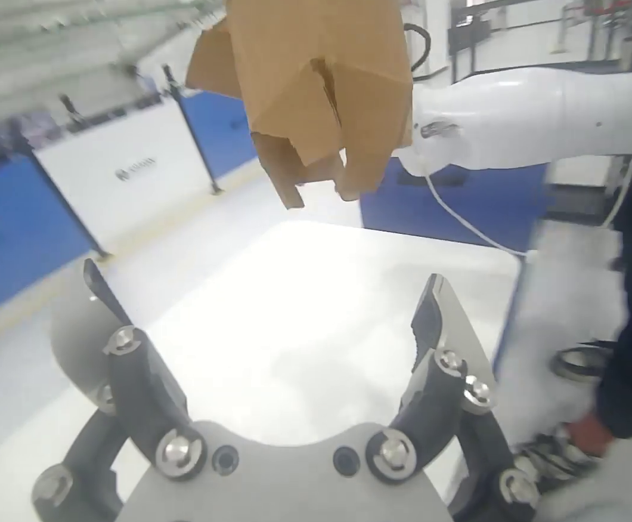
> Camera-to-spot at pixel [539, 297] range? Tell me briefly.
That's 1.34 m.
> In three-dimensional space, how far apart are the spot at pixel [185, 115] and the spot at pixel [183, 126]? Tell me briefly.
The distance is about 0.12 m.
> Find the distance between the spot at pixel [411, 201] and the spot at pixel [42, 210]. Tell me briefly.
Looks like 3.06 m.
> Which is nearer to the camera, would you say: the spot at pixel [185, 115] or the spot at pixel [411, 201]? Tell me briefly.
It looks like the spot at pixel [411, 201] is nearer.
> I want the one farther from the camera, the spot at pixel [42, 210] or the spot at pixel [508, 494]. Tell me briefly.
The spot at pixel [42, 210] is more distant.
> Could you estimate how far the spot at pixel [483, 343] is from the camera? Tell me briefly.
It's 0.41 m away.
